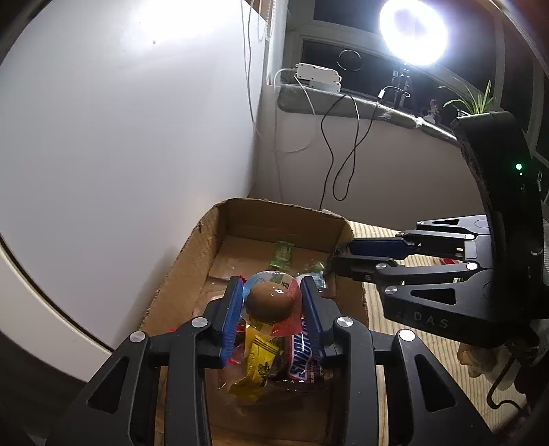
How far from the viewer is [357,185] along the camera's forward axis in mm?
622

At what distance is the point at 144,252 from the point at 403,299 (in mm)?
225

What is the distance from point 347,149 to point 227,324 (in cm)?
60.4

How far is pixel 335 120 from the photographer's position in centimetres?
51.6

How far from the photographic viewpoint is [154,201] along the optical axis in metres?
0.20

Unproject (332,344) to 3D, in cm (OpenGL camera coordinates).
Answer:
(2.4, -4.5, -7.0)

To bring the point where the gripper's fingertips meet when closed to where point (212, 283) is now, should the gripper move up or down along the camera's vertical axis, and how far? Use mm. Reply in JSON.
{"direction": "down", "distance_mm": 30}

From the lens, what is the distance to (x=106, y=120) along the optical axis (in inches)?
4.11

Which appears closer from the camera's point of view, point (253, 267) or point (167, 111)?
point (167, 111)

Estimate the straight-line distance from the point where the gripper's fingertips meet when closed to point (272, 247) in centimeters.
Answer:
15.4

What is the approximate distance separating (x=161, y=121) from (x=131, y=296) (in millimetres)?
180

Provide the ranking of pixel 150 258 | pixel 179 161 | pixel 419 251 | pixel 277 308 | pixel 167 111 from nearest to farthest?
pixel 277 308 < pixel 419 251 < pixel 167 111 < pixel 150 258 < pixel 179 161

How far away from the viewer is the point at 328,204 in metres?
0.68

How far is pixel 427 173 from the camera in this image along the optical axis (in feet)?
1.75

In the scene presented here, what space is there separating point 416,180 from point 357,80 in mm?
1329

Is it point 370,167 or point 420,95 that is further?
point 420,95

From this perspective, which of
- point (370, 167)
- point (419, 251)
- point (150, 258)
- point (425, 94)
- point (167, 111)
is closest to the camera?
point (419, 251)

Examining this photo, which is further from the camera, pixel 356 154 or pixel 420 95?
pixel 420 95

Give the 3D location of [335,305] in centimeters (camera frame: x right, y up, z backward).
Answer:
(3.0, -3.6, -9.0)

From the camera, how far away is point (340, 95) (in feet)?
1.55

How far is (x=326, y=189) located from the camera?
2.153 feet

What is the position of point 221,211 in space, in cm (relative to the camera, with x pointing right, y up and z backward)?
(-6.3, 2.1, -26.4)

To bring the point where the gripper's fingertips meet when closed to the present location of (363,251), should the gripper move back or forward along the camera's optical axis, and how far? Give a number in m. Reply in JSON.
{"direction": "forward", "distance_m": 0.038}

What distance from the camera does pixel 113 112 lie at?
4.22 inches

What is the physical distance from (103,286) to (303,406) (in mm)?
202

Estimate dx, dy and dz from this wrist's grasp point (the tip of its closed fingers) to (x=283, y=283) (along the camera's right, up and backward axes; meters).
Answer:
(0.008, 0.002, 0.009)

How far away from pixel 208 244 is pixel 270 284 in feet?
0.47
